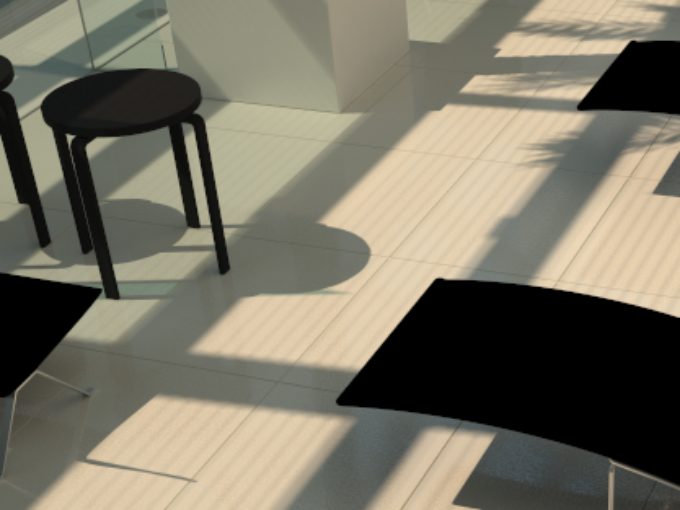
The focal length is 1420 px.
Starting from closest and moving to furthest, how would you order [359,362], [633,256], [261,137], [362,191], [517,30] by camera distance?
[359,362]
[633,256]
[362,191]
[261,137]
[517,30]

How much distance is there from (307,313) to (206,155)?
802 millimetres

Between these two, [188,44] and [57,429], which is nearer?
[57,429]

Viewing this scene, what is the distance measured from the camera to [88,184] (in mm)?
6409

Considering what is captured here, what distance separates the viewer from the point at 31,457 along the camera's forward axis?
557 centimetres

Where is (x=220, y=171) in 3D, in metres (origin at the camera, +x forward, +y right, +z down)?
(7.81, -0.61, -0.40)

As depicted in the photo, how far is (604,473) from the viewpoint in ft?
16.8

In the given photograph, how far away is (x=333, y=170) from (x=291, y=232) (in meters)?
0.71

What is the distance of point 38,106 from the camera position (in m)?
8.80

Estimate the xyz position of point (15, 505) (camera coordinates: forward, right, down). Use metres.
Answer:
(5.29, -1.19, 0.91)

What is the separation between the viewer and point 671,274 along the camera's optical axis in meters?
6.41

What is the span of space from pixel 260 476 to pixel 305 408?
475 mm

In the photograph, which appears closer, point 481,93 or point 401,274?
point 401,274

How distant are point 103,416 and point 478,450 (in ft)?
5.00

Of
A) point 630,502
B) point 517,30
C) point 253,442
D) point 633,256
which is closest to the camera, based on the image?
point 630,502

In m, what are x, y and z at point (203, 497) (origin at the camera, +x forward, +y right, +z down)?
(5.22, -0.51, 0.87)

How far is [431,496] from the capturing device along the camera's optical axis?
5092 millimetres

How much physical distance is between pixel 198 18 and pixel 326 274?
93.5 inches

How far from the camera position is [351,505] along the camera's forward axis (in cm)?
508

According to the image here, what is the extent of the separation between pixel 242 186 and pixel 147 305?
4.06 feet

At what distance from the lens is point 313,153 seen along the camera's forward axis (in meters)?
7.92

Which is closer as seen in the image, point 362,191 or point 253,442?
point 253,442

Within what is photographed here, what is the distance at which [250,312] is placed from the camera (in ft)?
21.1
